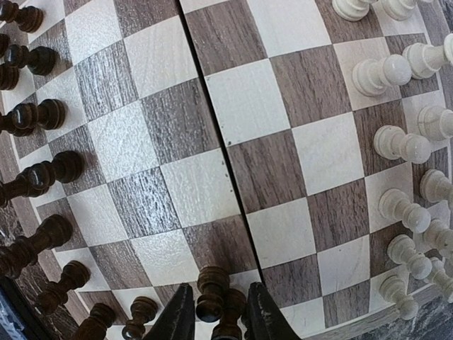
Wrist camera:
### Tell me the sideways distance I'd have to cover to line up with the dark pawn @ (74, 276). [cm] Reply in plain English.
With respect to the gripper tips, the lateral displacement of the dark pawn @ (74, 276) is 8.4 cm to the left.

### By how much should the gripper move forward to bring its tips level with the dark pawn @ (74, 276) in cm? Reply in plain English.
Only counting the approach direction, the dark pawn @ (74, 276) is forward of the fingertip plane by 1.3 cm.

